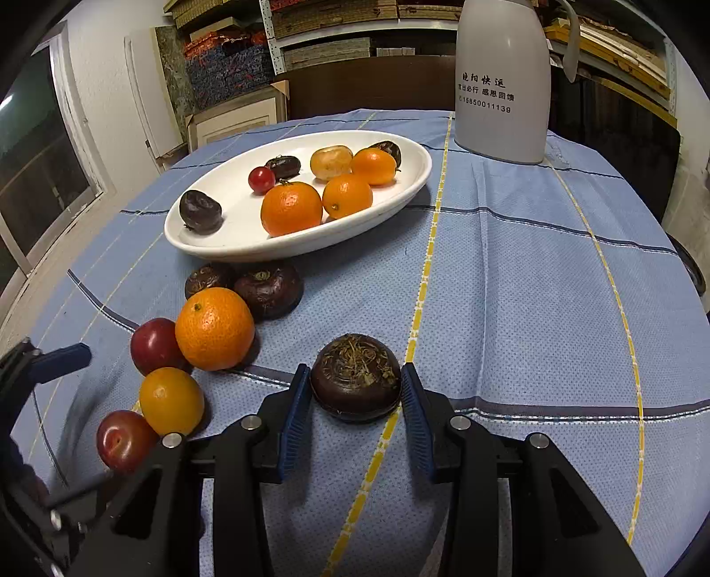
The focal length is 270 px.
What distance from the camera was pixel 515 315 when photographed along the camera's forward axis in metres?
0.142

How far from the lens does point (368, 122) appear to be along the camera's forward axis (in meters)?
0.432

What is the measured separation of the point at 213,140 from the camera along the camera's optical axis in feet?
3.553

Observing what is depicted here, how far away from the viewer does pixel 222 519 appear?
0.134 ft

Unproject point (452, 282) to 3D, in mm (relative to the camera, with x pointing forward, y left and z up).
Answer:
(164, -60, 13)

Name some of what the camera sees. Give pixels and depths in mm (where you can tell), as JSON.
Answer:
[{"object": "tall white jug", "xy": [503, 80]}, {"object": "white oval plate", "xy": [412, 187], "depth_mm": 169}, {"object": "yellow-orange fruit", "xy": [171, 401], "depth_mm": 102}, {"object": "dark water chestnut", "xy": [356, 377]}]

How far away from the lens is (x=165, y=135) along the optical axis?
992 mm

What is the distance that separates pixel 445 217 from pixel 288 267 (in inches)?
5.23

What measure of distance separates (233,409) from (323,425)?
0.051 metres

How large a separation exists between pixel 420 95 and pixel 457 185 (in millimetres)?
922

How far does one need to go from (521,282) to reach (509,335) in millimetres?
45

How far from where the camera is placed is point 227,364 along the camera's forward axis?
0.130 meters

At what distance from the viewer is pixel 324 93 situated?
0.899 m

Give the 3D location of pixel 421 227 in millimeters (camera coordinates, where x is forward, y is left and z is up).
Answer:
(203, -50, 58)

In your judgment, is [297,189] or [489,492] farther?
[297,189]

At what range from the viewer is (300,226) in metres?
0.173

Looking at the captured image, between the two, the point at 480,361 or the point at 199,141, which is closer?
the point at 480,361

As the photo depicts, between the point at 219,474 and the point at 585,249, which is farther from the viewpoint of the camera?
the point at 585,249
